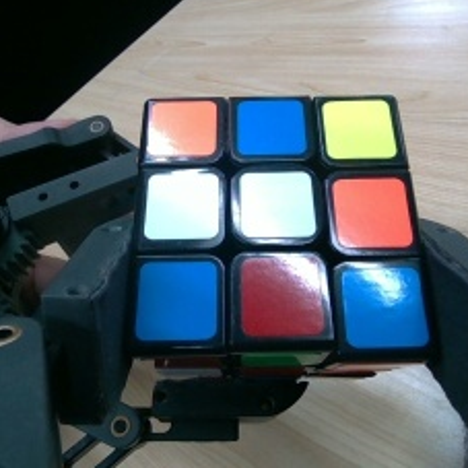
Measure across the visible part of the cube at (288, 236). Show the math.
Physical size: about 5.5 cm
Endpoints: (135, 236), (417, 236)
Apparent size = 417 - 135 = 282 px
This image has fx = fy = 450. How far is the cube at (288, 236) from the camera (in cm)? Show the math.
Distance from the camera = focal length * physical size / apparent size = 450 * 5.5 / 282 = 8.8 cm
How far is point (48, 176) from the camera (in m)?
0.149
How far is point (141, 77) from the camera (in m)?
0.468
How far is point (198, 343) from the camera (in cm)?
7.9
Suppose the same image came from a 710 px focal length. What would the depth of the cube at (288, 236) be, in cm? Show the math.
Distance from the camera = focal length * physical size / apparent size = 710 * 5.5 / 282 = 13.8 cm
